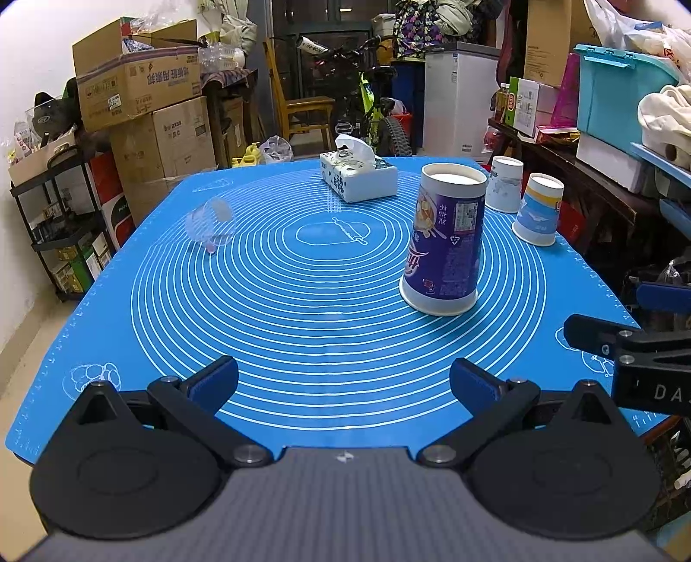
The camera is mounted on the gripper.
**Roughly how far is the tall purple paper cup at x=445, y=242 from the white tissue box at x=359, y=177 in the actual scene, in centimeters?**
Estimated: 25.5 cm.

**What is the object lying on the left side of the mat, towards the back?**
A clear plastic cup

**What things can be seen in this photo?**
There is a blue mat with paper cups, a clear plastic cup and a tissue box on it, with cardboard boxes, a chair and a bicycle behind.

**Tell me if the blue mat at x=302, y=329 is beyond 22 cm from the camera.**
yes

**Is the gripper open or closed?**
The gripper is open, with a wide gap between its two fingers.

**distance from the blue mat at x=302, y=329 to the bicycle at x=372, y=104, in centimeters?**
About 126.0 cm, straight-line.

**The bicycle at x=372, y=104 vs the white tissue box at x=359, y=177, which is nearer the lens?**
The white tissue box sits closer.

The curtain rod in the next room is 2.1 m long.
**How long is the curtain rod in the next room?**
2.1 m

